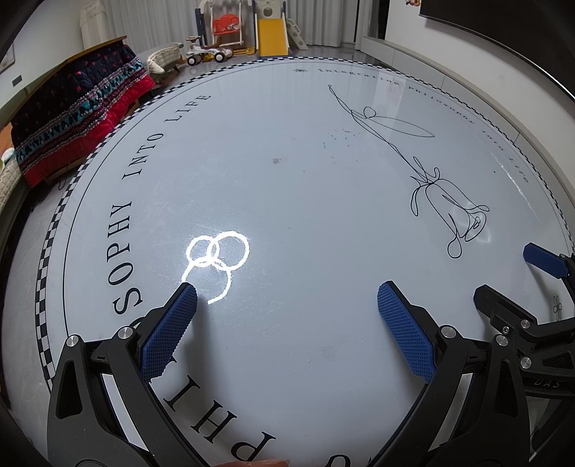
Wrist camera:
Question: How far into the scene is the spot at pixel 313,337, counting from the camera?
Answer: 10.1 centimetres.

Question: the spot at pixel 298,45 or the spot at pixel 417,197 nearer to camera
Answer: The spot at pixel 417,197.

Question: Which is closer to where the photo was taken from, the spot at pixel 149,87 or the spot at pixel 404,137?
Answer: The spot at pixel 404,137.

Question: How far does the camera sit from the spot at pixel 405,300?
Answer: 8.6 centimetres.

